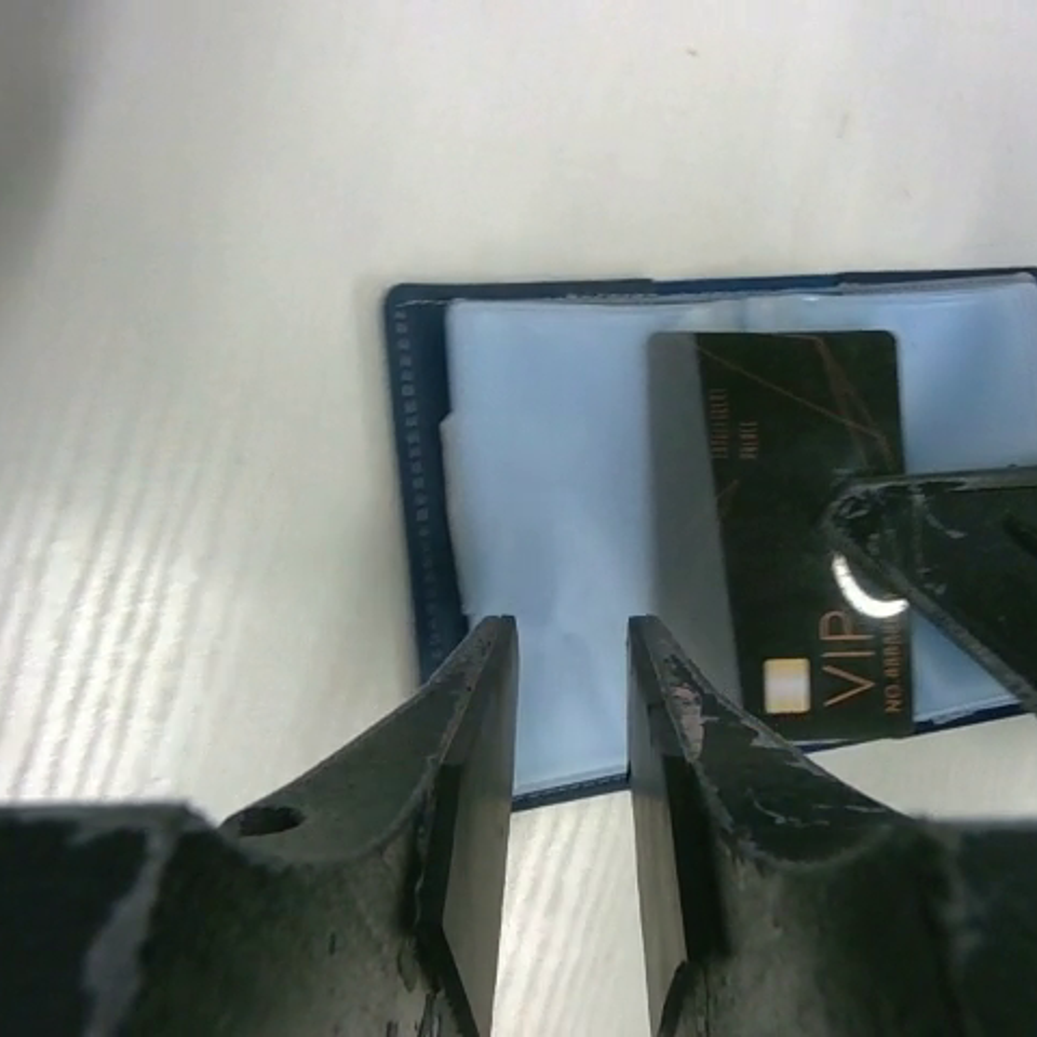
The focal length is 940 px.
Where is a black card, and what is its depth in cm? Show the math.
Position in the image: (800, 389)
Endpoints: (795, 333), (814, 739)
Size in pixels = √((814 − 795)² + (739 − 333)²) = 406 px
Real size ≈ 8.4 cm
Depth = focal length × real size ÷ size in pixels = 940 × 8.4 ÷ 406 = 19.4 cm
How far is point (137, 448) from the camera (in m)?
0.169
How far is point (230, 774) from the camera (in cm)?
17.2
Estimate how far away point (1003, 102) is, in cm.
22.3
